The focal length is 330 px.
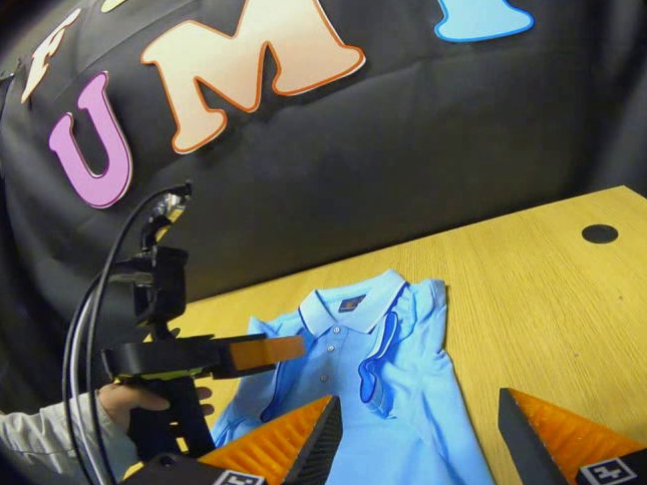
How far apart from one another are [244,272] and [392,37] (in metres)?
0.561

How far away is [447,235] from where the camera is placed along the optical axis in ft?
1.693

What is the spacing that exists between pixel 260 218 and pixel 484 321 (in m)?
0.428

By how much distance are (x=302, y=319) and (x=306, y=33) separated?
503mm

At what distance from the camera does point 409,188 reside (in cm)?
50.7

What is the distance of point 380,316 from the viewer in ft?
1.312

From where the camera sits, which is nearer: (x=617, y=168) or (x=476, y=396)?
(x=476, y=396)

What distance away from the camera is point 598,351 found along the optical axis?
0.195 meters

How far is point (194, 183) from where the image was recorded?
1.837ft

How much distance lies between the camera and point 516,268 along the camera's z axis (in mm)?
359

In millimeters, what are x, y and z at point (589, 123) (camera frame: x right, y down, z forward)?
(438, -256, 377)

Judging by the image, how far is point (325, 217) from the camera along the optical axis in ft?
1.842

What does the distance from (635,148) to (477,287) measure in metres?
0.480

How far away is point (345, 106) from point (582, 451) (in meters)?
0.511

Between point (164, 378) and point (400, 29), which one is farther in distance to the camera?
point (400, 29)

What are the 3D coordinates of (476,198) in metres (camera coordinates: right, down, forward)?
(0.256, -0.089, 0.494)

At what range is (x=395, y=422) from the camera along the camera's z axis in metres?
0.246

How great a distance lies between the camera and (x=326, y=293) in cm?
51.2

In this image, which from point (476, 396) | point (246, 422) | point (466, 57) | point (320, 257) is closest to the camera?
point (476, 396)

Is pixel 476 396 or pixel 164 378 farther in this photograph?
pixel 476 396

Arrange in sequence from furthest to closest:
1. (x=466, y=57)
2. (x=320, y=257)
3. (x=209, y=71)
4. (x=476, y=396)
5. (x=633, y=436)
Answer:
(x=320, y=257)
(x=209, y=71)
(x=466, y=57)
(x=476, y=396)
(x=633, y=436)

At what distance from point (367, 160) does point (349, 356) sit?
332 millimetres

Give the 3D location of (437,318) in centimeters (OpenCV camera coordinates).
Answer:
(12.7, 9.8, 33.6)
